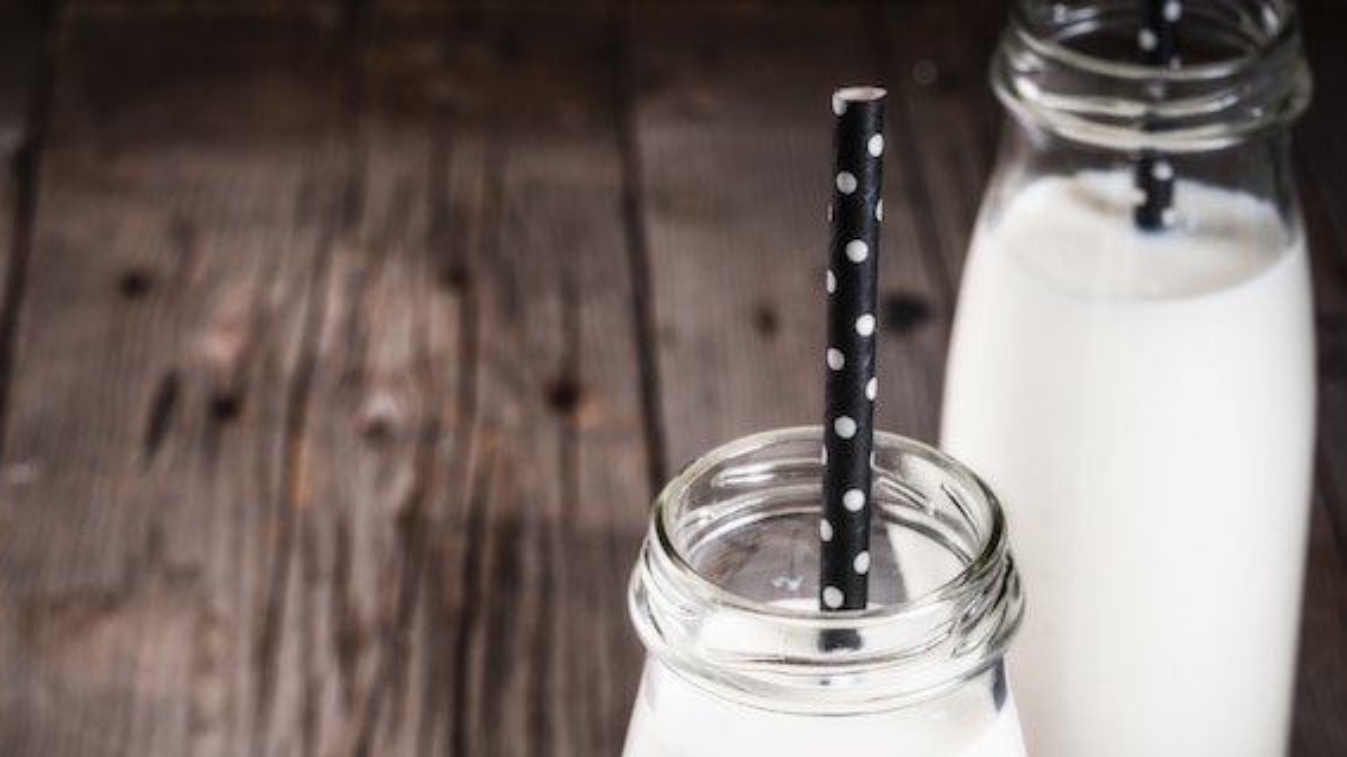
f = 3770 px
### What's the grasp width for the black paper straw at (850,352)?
~0.6 centimetres.

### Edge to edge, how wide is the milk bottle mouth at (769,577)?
~5.0 centimetres.

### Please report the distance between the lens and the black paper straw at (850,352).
~47.9 centimetres.

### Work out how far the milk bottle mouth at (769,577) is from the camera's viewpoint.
~53.2 centimetres.

